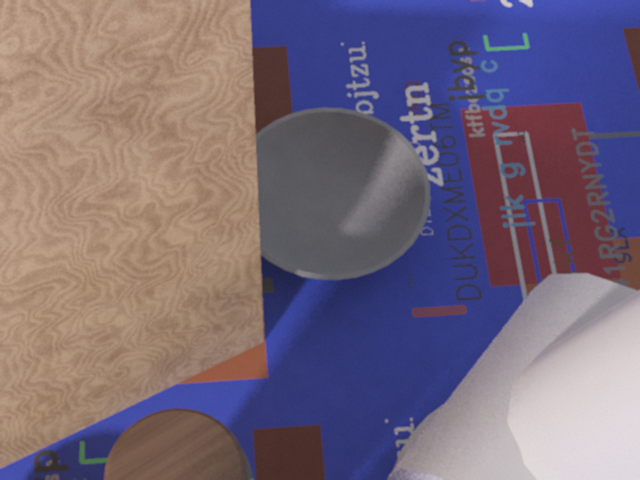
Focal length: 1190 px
Q1. Estimate the true distance between the point at 66,172 and the bowl at 337,193. Use cm. Digits only.
A1. 29.3

Q2. How far away does the bowl at 337,193 sit from the point where this was shot in cm? Digits only.
A2. 72.1

Q3. Can you tell me which is farther away, the point at 627,442 or the point at 243,383?
A3. point at 243,383

Q4. Which object has the greater depth, the point at 618,23 or the point at 298,387?
A4. point at 618,23

Q5. I want to know how far the point at 627,442 is from the point at 167,388. Use cm. Digits only.
A5. 33.2

Q6. distance from camera to the point at 167,388 in cm? Digits only.
A6. 66.2

